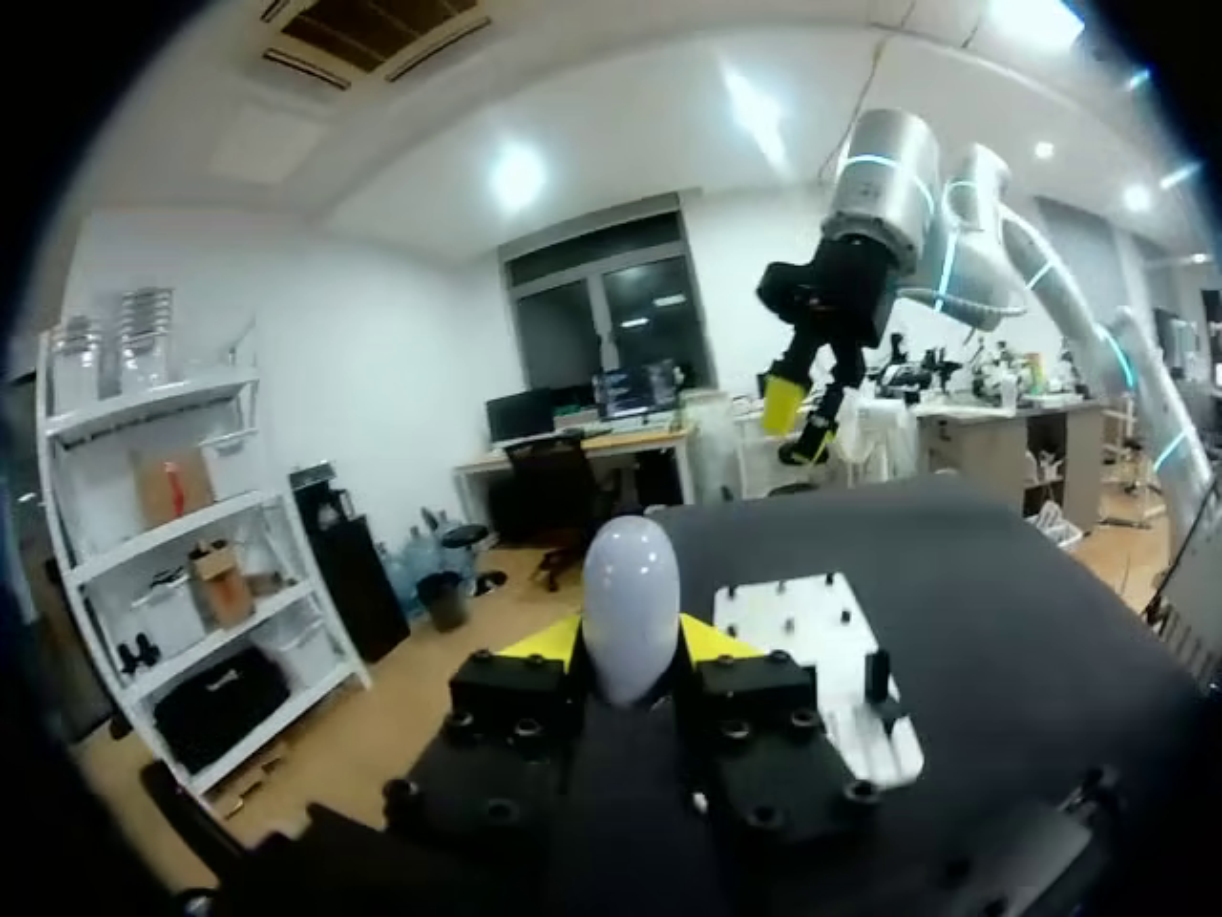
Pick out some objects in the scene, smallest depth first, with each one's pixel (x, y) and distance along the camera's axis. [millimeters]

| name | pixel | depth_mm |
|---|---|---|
| white plate with pegs | [820, 621] | 353 |
| black cabinet | [344, 553] | 1551 |
| black trash bin | [442, 595] | 1831 |
| black office chair | [560, 493] | 2112 |
| black stool | [463, 537] | 2212 |
| wooden desk | [606, 446] | 2372 |
| computer monitor | [638, 390] | 2614 |
| computer monitor | [524, 415] | 2886 |

